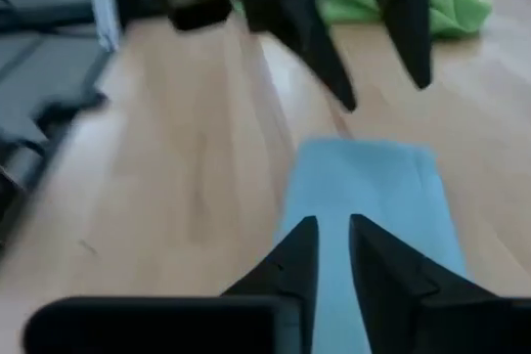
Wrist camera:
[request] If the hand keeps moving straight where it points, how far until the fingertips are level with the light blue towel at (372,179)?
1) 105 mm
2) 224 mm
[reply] 1
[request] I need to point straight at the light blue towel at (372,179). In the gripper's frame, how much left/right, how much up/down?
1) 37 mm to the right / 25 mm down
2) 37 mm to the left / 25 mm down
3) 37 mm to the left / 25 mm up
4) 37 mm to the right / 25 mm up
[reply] 1
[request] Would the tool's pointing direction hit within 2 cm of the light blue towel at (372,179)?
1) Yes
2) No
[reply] 2
